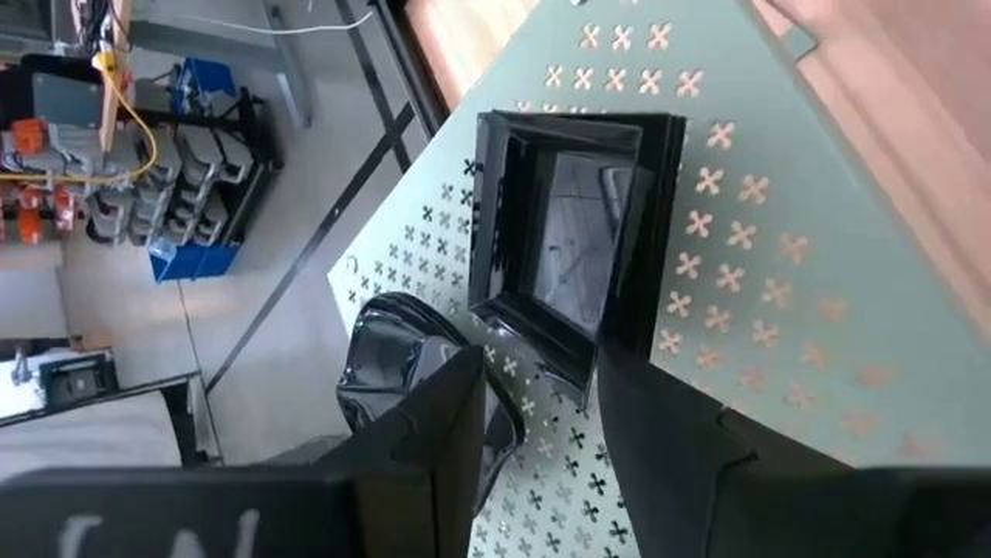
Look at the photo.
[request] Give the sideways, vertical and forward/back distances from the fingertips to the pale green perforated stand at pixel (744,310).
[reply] 51 mm to the right / 7 mm up / 18 mm forward
